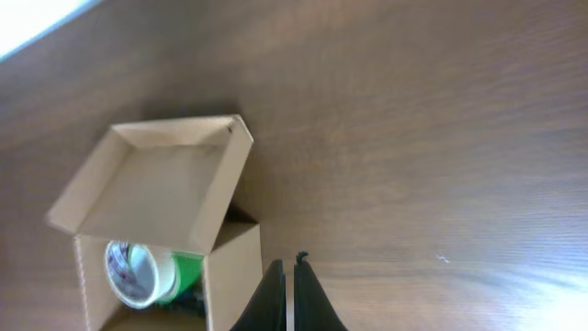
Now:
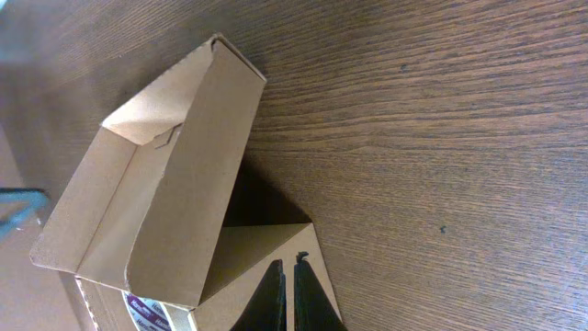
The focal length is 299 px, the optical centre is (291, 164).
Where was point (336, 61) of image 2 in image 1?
[232, 107]
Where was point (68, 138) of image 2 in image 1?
[24, 182]
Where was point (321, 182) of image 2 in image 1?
hidden
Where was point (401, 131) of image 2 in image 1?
[263, 137]
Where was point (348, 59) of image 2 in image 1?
[237, 106]
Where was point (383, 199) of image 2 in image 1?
[260, 172]
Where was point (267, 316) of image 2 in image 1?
on the gripper
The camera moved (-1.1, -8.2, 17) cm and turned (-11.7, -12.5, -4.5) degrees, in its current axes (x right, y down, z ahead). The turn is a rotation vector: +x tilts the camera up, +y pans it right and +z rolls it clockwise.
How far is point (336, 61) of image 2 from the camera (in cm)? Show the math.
In image 1: (232, 107)
Lens distortion: small
With the camera's turn undone = (232, 107) rotated by (11.7, 12.5, 4.5) degrees = (304, 40)
Disparity in x = 304 - 336 = -32 px
Pixels from centre = 304 - 291 = 13 px
Depth = (focal length * move right - pixels from centre * move ahead) / disparity = (299 * (-1.1) - 13 * 17) / (-32) = (-328.9 - 221) / (-32) = -549.9 / (-32) = 17.2 cm
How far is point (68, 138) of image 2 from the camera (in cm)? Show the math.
In image 1: (24, 182)
Lens distortion: small
With the camera's turn undone = (24, 182) rotated by (11.7, 12.5, 4.5) degrees = (122, 106)
Disparity in x = 122 - 68 = 54 px
Pixels from centre = 122 - 291 = -169 px
Depth = (focal length * move right - pixels from centre * move ahead) / disparity = (299 * (-1.1) - (-169) * 17) / 54 = (-328.9 - (-2873)) / 54 = 2544.1 / 54 = 47.1 cm
